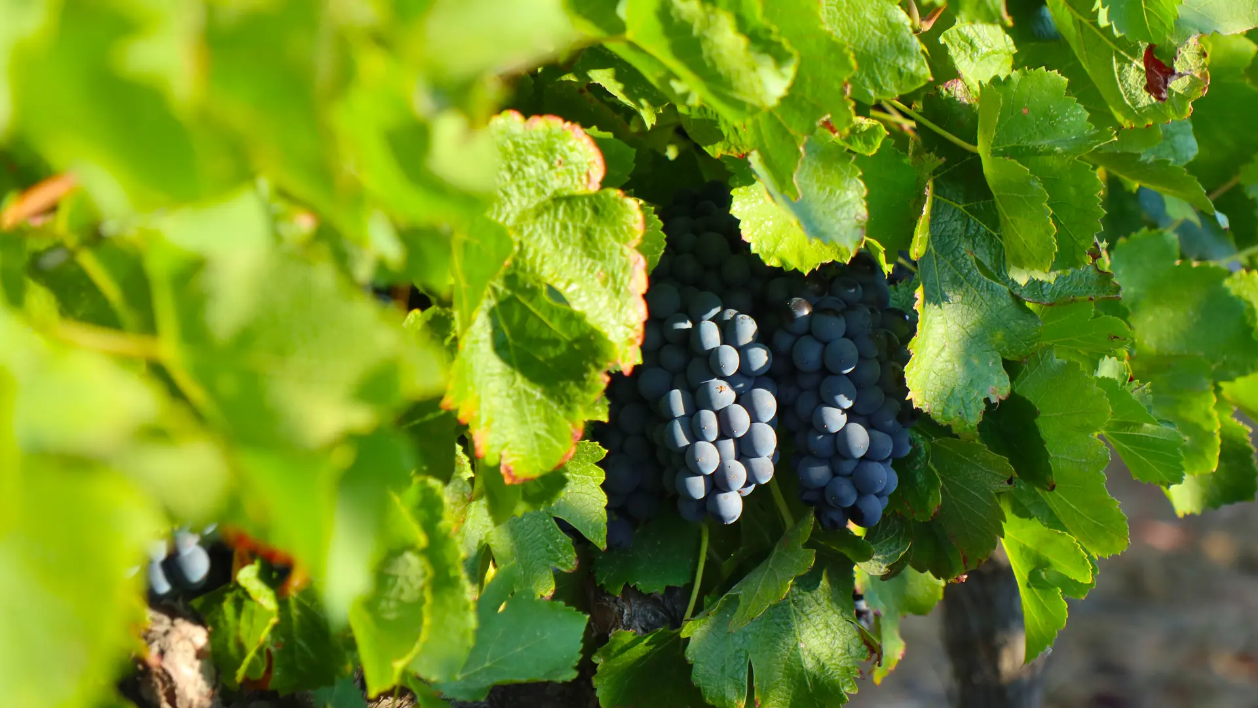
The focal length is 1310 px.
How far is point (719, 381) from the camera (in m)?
0.580
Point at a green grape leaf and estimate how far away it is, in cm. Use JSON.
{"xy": [572, 225], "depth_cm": 48.0}
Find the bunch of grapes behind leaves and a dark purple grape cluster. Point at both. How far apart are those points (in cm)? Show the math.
Bunch of grapes behind leaves: pixel (694, 379), depth ≈ 58.2 cm
Dark purple grape cluster: pixel (843, 387), depth ≈ 58.8 cm
Gap in the image plane ≈ 6.7 cm
Depth gap = 58.8 − 58.2 = 0.6 cm
Total distance = √(gap in the image plane² + depth gap²) = √(6.7² + 0.6²) = 6.7 cm
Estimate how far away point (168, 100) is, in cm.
32.3
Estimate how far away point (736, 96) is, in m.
0.430
